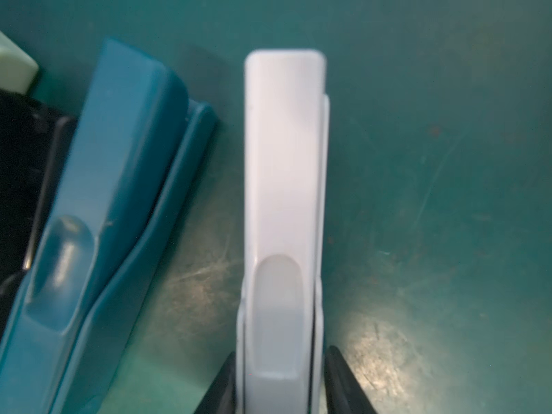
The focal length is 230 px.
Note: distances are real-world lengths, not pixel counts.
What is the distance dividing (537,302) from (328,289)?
82 millimetres

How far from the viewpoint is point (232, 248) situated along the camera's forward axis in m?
0.10

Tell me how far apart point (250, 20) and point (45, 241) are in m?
0.10

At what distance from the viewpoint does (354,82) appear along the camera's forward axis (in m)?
0.09

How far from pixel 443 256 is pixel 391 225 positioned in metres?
0.02

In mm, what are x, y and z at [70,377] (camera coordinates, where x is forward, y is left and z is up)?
(77, 69, -53)

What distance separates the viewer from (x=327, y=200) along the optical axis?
92 millimetres

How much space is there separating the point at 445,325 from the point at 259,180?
9.5 centimetres

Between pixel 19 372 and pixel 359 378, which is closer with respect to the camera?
pixel 19 372

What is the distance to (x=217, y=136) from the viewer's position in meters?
0.09

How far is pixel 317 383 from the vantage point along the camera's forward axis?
0.07m

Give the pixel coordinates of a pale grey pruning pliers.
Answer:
[286, 179]

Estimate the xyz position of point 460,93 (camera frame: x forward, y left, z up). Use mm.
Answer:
(85, -68, 39)

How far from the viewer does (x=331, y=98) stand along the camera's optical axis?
0.09m

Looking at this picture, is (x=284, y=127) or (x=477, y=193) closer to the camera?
(x=284, y=127)

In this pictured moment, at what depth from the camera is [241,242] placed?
0.10m

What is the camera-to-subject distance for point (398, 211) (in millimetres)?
90

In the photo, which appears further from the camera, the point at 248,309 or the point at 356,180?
the point at 356,180
